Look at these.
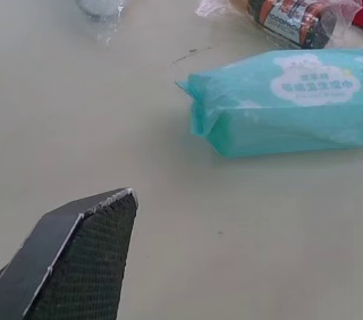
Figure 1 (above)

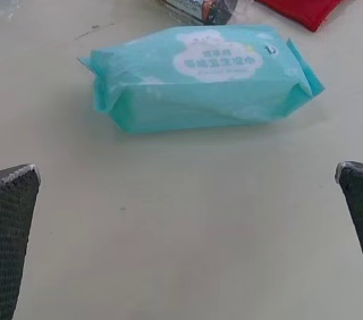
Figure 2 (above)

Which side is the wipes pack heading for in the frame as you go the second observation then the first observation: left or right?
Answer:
right
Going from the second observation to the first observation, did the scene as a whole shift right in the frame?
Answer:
yes
